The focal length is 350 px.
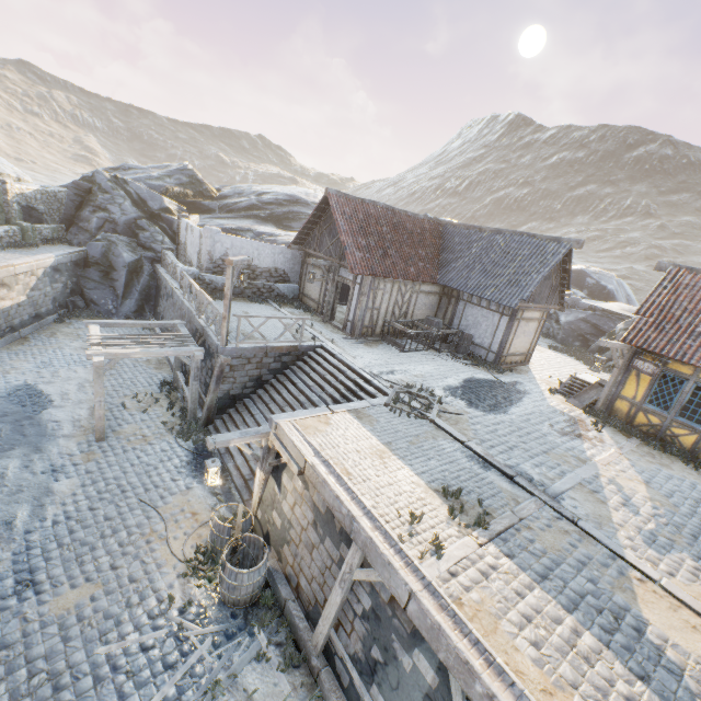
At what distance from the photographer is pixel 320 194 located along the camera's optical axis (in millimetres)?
35375

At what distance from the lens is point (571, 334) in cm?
2453

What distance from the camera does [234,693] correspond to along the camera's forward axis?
621cm

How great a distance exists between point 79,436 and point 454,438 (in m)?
11.7

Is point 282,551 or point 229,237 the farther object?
point 229,237

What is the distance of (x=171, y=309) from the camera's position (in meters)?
18.5

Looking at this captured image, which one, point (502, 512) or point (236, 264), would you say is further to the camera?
point (236, 264)

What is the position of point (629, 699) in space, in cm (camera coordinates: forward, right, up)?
(440, 350, -438)

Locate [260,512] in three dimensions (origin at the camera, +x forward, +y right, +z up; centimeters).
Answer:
(913, -235, -421)

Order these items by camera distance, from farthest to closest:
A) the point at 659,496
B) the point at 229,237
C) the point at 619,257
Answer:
the point at 619,257 > the point at 229,237 > the point at 659,496

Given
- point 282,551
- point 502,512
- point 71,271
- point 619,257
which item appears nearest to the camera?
point 502,512

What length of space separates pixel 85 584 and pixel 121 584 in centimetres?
67

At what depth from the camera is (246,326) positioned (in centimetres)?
1452

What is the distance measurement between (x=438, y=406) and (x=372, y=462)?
4.10 m

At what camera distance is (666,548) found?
23.5 feet

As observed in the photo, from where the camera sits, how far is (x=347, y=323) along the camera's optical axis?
16328mm

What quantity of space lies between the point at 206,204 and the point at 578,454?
31.0 meters

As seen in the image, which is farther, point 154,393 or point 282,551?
point 154,393

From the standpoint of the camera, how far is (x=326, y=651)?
6.65 meters

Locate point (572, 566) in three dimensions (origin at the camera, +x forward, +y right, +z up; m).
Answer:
(6.20, 3.93, -3.83)

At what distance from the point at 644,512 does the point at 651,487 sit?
59.5 inches

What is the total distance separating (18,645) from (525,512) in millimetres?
9770

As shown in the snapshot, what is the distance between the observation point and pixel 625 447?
1120cm
